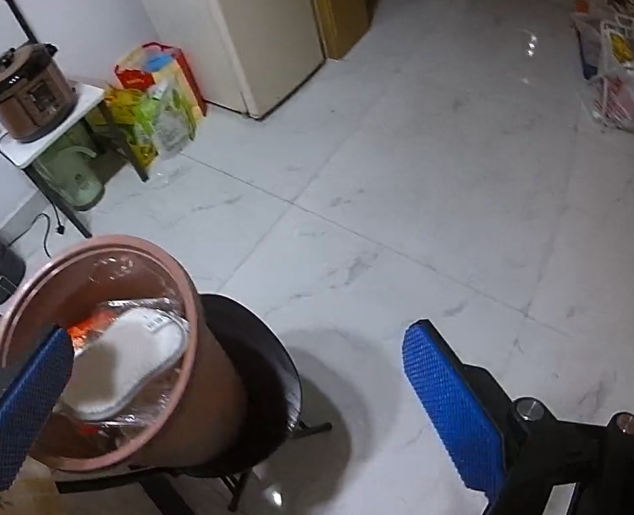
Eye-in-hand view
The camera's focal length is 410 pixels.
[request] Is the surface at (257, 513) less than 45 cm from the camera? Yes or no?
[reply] No
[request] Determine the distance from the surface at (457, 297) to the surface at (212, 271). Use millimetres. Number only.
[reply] 714
